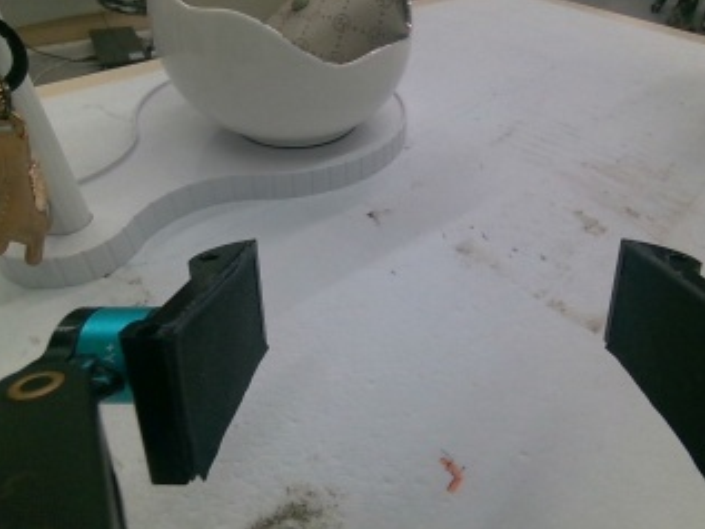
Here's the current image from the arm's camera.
depth offset the spot at (403, 296) relative to the spot at (345, 503) = 7 cm
the spot at (105, 258)/the spot at (499, 170) closer to camera = the spot at (105, 258)
the spot at (196, 405) depth = 8 cm
the spot at (383, 510) observed depth = 15 cm
